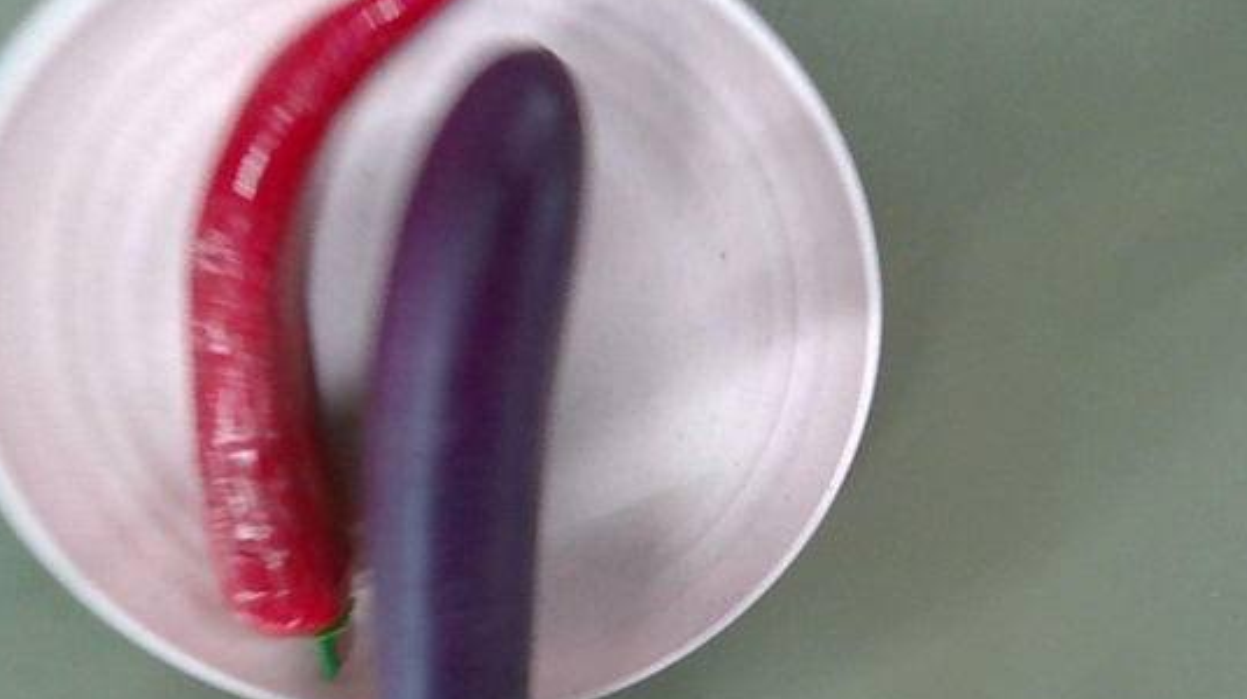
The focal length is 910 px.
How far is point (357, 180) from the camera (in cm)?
20.1
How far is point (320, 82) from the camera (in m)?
0.178
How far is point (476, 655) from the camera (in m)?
0.197
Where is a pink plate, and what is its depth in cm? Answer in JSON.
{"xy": [719, 369], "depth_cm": 23.4}
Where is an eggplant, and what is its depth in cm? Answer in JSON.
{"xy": [465, 357], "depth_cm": 17.6}
